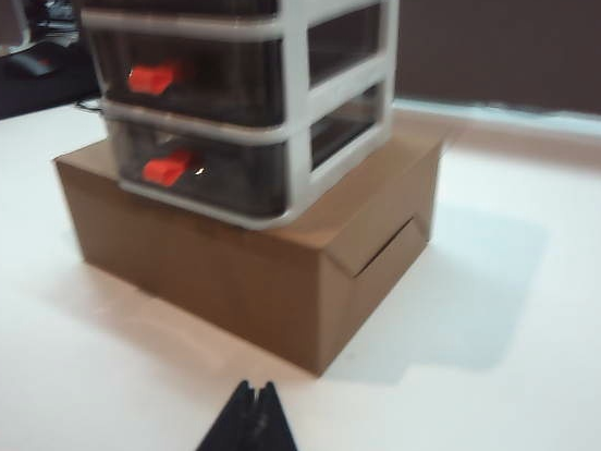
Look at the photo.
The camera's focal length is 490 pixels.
Along the camera's viewing axis, the spot at pixel (395,265) is 36.0 centimetres out.
From where the picture was taken, the spot at pixel (282,151) is about 24.9 centimetres away.
The range from the camera to the spot at pixel (417,155) is 34.6 centimetres.
The z-distance from the camera to the spot at pixel (448,187) is 50.5 centimetres.
The spot at pixel (217,2) sits 21.1 centimetres from the camera.
The distance from the camera to the spot at pixel (191,433) is 27.4 centimetres.
The range from the camera to the spot at pixel (539,251) is 40.7 centimetres.
